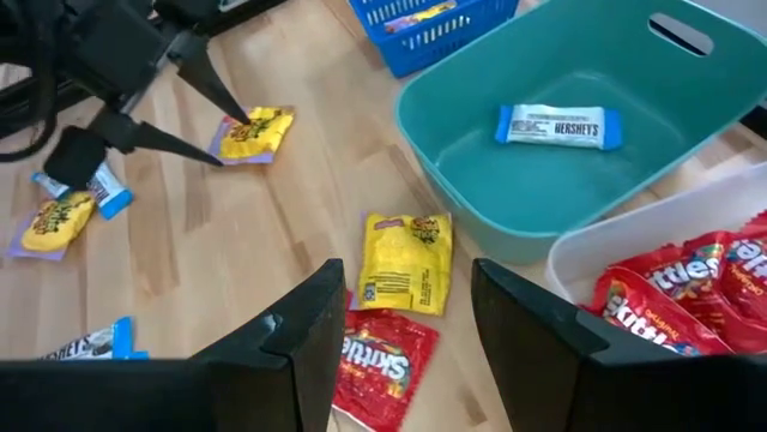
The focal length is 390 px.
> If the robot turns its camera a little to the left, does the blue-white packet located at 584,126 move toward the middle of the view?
no
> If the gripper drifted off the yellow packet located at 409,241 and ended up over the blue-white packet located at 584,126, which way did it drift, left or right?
right
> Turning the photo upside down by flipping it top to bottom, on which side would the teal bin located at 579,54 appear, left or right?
right
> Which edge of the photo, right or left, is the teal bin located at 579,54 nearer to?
right
